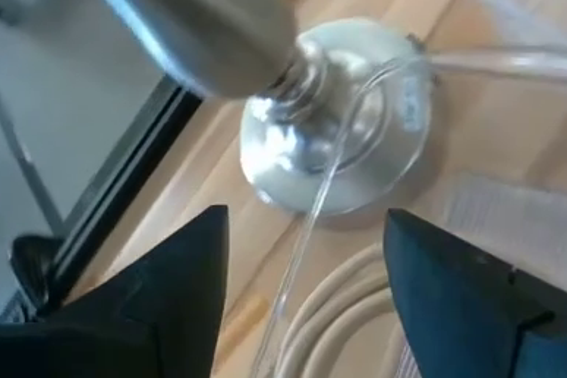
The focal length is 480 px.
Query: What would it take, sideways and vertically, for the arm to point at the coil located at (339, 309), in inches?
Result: 1.4 right and 5.3 down
